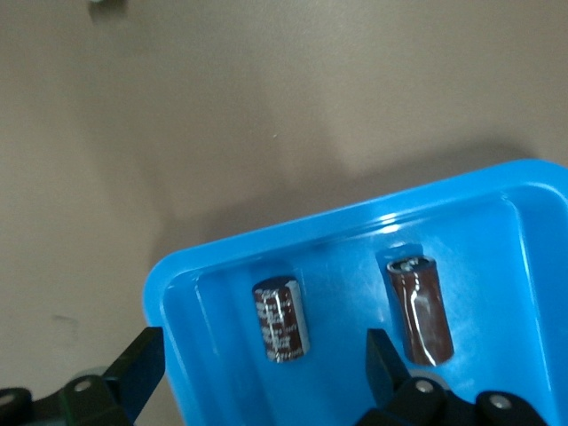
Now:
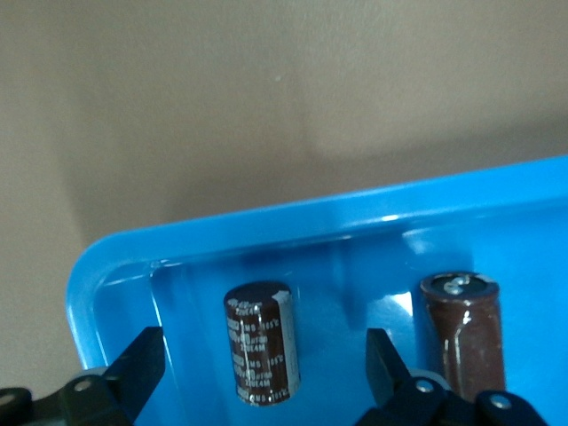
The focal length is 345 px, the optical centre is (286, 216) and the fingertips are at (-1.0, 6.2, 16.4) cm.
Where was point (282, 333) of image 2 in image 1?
[294, 308]
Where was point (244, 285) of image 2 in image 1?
[265, 280]
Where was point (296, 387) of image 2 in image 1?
[308, 346]
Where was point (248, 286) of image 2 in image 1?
[267, 280]
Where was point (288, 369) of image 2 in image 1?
[301, 334]
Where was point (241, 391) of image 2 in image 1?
[270, 353]
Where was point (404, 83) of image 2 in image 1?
[360, 132]
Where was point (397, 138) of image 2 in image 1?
[360, 168]
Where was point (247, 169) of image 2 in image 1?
[259, 198]
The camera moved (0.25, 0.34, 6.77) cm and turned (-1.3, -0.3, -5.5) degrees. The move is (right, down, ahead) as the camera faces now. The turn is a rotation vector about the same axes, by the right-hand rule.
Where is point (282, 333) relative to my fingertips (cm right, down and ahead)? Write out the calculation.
Same point in image 1: (294, 308)
Lens distortion: small
With the camera's turn undone = (294, 308) rotated by (1.3, 0.3, 5.5) degrees = (287, 300)
Disparity in y = 300 - 333 = -33 px
Pixels from centre = 300 - 216 = 84 px
Depth = (focal length * move down - pixels from centre * move ahead) / disparity = (345 * 0.34 - 84 * 6.77) / (-33) = (117.3 - 568.68) / (-33) = -451.38 / (-33) = 13.7 cm
Right of the camera = (x - centre x) * depth / focal length = (282 - 286) * 13.7 / 345 = -0.2 cm
Down from the camera = (y - centre y) * depth / focal length = (333 - 216) * 13.7 / 345 = 4.6 cm
From the fingertips = (right, down, depth) - fingertips = (-0.2, 4.6, 13.7) - (-1.0, 6.2, 16.4) = (0.8, -1.6, -2.7) cm
Would closing now pinch that exact spot? no
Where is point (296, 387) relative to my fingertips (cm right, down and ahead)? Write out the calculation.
Same point in image 1: (308, 346)
Lens distortion: small
With the camera's turn undone = (308, 346) rotated by (1.3, 0.3, 5.5) degrees = (298, 339)
Disparity in y = 339 - 387 = -48 px
Pixels from centre = 339 - 216 = 123 px
Depth = (focal length * move down - pixels from centre * move ahead) / disparity = (345 * 0.34 - 123 * 6.77) / (-48) = (117.3 - 832.71) / (-48) = -715.41 / (-48) = 14.9 cm
Right of the camera = (x - centre x) * depth / focal length = (296 - 286) * 14.9 / 345 = 0.4 cm
Down from the camera = (y - centre y) * depth / focal length = (387 - 216) * 14.9 / 345 = 7.4 cm
From the fingertips = (right, down, depth) - fingertips = (0.4, 7.4, 14.9) - (-1.0, 6.2, 16.4) = (1.4, 1.2, -1.5) cm
Would closing now pinch that exact spot? maybe
